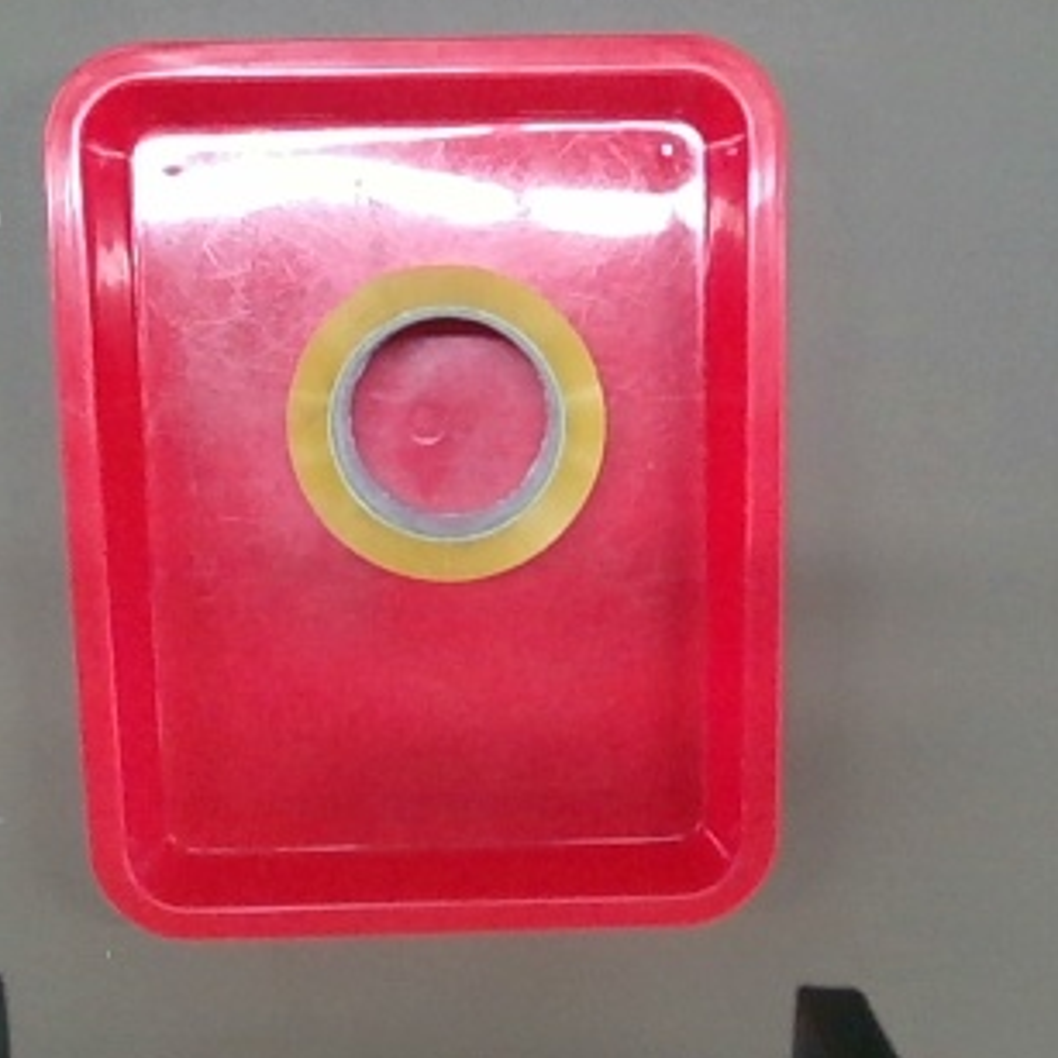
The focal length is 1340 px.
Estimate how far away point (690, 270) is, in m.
0.509
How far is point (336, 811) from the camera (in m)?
0.537
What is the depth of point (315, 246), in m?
0.506
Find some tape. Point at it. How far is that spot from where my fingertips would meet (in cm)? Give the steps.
Where the fingertips would meet: at (413, 1018), depth ≈ 16.4 cm
Tape: at (442, 546), depth ≈ 47.3 cm
Ahead = object depth − fingertip depth = 47.3 − 16.4 = 30.9 cm
Right of the fingertips ≈ -1.0 cm
Down from the fingertips ≈ -5.5 cm
Straight-line distance = √(ahead² + right² + down²) = √(30.9² + (-1.0)² + (-5.5)²) = 31.4 cm
